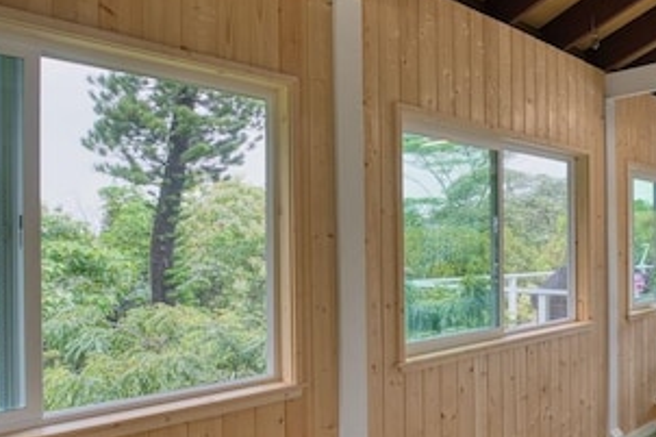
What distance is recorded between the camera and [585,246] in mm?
3877

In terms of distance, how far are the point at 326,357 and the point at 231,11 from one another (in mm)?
1432

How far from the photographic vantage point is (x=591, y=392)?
3.88m

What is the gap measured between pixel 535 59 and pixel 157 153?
2431mm

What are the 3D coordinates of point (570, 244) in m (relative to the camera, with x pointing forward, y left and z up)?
(3.91, -1.69, -0.18)

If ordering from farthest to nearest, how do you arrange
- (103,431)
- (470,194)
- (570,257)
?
(570,257), (470,194), (103,431)

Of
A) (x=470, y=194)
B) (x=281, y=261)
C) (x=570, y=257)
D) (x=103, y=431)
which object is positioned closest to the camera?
(x=103, y=431)

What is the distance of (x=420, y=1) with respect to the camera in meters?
3.03

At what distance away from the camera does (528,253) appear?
11.8ft

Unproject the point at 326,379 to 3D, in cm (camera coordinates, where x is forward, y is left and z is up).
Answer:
(257, -1, -69)

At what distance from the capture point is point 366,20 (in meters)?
2.80

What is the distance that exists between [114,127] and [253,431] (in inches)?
48.1

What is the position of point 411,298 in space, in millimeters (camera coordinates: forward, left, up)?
(2989, -440, -411)

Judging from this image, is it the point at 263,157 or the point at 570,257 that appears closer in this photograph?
the point at 263,157

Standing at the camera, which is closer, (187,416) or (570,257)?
(187,416)

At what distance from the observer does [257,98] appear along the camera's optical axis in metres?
2.54

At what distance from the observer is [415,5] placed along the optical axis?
3006 mm

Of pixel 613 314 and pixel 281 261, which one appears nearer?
pixel 281 261

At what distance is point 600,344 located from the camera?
394cm

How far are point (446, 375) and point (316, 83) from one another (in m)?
1.59

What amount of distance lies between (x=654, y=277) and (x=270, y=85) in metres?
3.95

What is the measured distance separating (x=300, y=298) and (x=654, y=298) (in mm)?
3726

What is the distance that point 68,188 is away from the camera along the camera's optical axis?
7.04 feet
